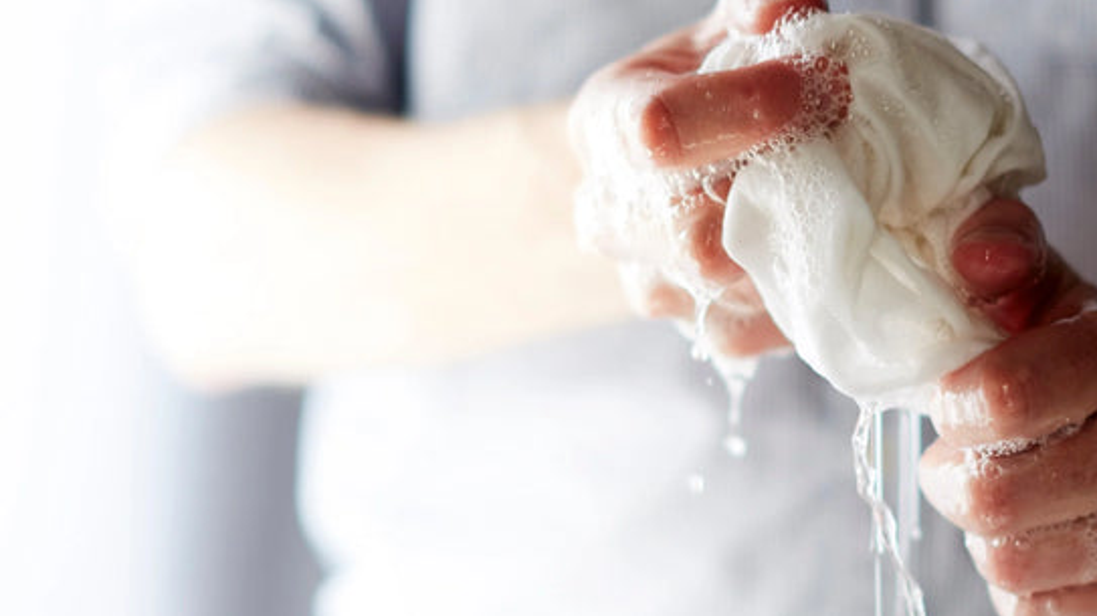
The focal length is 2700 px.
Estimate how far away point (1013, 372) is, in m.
0.77
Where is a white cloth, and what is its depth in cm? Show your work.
Pixel: (877, 200)
Opposite edges: (857, 398), (898, 23)
Size in the image = √((898 - 857)² + (398 - 23)²) = 377 px
Real size ≈ 10.5 cm
Depth = focal length × real size / size in the image = 2700 × 10.5 / 377 = 75.2 cm
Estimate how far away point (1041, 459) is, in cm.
78.4
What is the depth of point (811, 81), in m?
0.74
